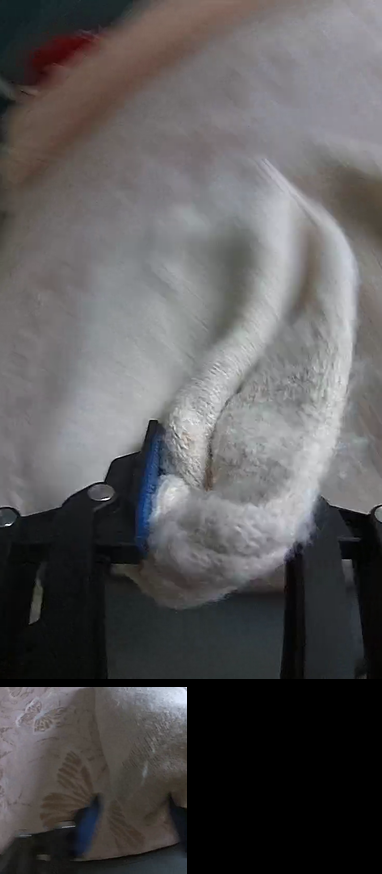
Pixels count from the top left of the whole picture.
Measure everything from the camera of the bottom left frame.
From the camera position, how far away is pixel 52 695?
0.881ft

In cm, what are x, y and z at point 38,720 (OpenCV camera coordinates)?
(-10.0, -9.7, 23.9)

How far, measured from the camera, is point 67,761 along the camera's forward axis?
19.7 cm

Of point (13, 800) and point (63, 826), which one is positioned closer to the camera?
point (63, 826)

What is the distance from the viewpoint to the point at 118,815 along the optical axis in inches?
6.49

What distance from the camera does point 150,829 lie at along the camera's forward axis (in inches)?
6.12

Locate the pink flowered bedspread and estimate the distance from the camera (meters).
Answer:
(9, 723), 0.246 meters

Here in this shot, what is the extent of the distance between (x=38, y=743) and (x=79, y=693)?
0.437 feet

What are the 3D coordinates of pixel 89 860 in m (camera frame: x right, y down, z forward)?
(-0.010, 0.091, 0.157)

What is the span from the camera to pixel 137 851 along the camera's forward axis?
0.15 metres

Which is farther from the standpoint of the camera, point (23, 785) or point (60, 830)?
point (23, 785)

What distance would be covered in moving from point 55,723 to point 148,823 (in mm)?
199

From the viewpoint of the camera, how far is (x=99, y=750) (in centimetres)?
20.0

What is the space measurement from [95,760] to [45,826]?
10.4 cm

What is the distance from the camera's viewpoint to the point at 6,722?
249 mm

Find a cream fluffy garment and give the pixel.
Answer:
(158, 723)

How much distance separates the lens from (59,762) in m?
0.20

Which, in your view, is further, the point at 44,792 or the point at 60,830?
the point at 44,792

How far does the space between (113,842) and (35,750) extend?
0.16 meters
